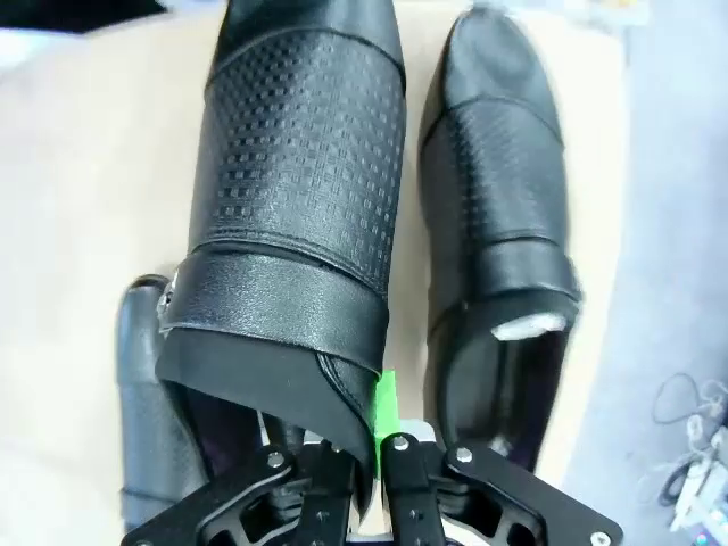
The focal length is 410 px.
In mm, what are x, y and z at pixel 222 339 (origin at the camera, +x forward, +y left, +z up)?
(98, 35, -14)

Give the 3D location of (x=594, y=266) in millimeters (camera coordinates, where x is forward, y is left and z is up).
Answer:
(258, -161, 11)

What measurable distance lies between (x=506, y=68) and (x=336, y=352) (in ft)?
0.589

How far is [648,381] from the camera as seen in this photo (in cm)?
126.4

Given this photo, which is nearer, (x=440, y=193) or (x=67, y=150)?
(x=440, y=193)

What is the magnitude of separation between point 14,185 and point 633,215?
1463 millimetres

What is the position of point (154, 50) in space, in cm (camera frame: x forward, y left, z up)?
(21.6, 13.7, 15.1)

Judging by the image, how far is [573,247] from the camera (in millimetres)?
255

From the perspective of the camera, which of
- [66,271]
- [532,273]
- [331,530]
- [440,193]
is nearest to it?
[331,530]

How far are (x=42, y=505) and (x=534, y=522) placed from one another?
0.525 meters

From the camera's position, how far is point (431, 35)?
0.217 meters

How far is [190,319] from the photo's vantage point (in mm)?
100

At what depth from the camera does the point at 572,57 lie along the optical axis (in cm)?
22.0

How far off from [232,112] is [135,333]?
0.571 feet

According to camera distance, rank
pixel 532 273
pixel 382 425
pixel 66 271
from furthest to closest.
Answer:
pixel 66 271
pixel 532 273
pixel 382 425

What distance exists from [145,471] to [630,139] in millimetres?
1430

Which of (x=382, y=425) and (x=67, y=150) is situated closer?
(x=382, y=425)

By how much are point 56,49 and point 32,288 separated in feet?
0.620

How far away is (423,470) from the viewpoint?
9.3 centimetres

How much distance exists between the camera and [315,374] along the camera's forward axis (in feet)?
0.328

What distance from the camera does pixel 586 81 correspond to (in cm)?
22.4

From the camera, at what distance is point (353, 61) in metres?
0.115

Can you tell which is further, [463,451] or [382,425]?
[382,425]
